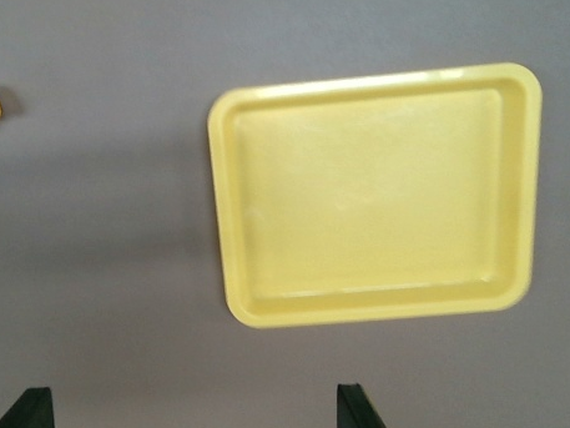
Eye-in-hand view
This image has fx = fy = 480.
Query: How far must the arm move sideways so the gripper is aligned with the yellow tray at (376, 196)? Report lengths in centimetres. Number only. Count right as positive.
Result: 17.9
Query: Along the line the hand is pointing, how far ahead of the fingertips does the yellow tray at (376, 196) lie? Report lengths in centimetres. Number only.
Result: 37.5
